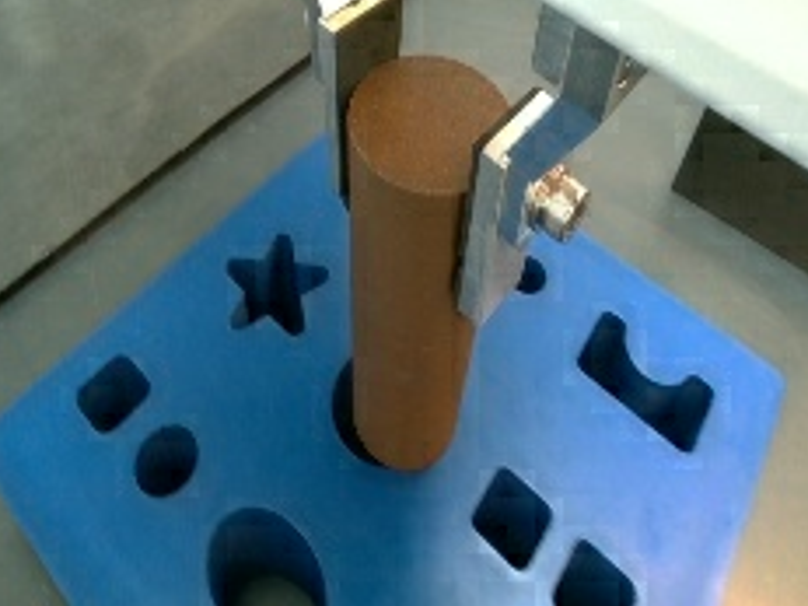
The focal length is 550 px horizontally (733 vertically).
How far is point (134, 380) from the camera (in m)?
0.222
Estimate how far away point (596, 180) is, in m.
0.361
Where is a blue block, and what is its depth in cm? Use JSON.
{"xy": [543, 597], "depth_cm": 17.9}
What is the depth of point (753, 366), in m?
0.229
